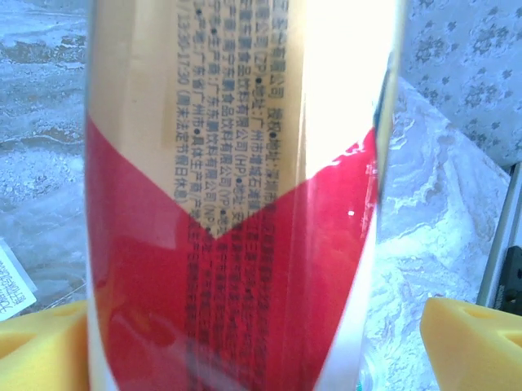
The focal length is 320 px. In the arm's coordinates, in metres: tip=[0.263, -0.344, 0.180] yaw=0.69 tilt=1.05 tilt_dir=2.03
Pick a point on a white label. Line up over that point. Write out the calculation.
White label: at (17, 296)
Spot straight below the gripper: (269, 316)
Error right in the image: about -0.096 m
Error up in the image: about 0.022 m
Image right, in the arm's axes = (cos(yaw), sin(yaw)) = (cos(0.69), sin(0.69)) = (0.771, 0.637)
Image up, in the arm's axes = (-sin(yaw), cos(yaw)) = (-0.637, 0.771)
Move = error right * image right + error up * image up = -0.096 * (0.771, 0.637) + 0.022 * (-0.637, 0.771) = (-0.088, -0.044) m
New position = tip + move = (0.263, -0.344) + (-0.088, -0.044) = (0.175, -0.388) m
Distance to move = sqrt((-0.088)^2 + (-0.044)^2) = 0.098 m
Lined up already (within 0.02 m)? 0.098 >= 0.02, so no
